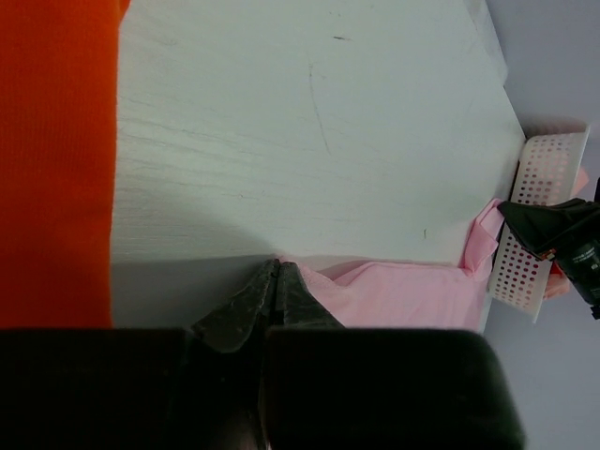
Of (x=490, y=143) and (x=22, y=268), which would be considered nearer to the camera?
(x=22, y=268)

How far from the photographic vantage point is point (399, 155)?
0.760 feet

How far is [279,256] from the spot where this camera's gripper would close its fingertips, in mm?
9

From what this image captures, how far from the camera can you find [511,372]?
0.832 metres

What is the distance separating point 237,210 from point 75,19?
78 mm

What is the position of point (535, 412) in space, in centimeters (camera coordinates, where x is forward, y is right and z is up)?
(81.0, 54.1, -40.8)

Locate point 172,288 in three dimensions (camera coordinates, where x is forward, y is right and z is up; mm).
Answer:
(116, -38, -19)

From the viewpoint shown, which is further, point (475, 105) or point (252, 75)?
point (475, 105)

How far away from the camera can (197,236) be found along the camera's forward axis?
0.391ft

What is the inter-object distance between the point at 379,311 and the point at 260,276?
164 millimetres

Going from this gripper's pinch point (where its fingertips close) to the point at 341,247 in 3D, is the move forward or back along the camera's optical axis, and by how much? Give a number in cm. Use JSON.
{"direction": "forward", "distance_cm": 4.9}

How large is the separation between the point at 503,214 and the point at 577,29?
242 mm

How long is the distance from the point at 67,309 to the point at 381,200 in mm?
185

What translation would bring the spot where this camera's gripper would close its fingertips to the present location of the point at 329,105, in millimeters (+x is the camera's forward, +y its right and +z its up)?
(11, 21, 71)

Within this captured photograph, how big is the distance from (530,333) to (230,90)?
0.927 meters

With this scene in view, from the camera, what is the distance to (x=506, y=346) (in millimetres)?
836

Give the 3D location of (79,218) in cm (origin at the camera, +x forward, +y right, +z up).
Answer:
(7.0, -4.1, 0.2)

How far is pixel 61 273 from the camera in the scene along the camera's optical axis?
0.228 ft

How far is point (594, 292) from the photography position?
0.512 metres

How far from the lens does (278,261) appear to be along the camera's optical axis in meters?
0.147

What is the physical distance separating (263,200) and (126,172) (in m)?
0.056

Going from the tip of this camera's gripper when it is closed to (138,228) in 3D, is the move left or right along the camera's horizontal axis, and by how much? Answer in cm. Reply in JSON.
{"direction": "left", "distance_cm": 3.8}

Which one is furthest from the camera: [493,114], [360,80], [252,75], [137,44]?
[493,114]

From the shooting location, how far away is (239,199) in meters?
0.130

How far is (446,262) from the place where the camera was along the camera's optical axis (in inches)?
15.48

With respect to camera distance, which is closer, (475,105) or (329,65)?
(329,65)

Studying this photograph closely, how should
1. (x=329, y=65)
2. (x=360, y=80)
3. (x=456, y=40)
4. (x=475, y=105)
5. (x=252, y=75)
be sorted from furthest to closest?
(x=475, y=105), (x=456, y=40), (x=360, y=80), (x=329, y=65), (x=252, y=75)
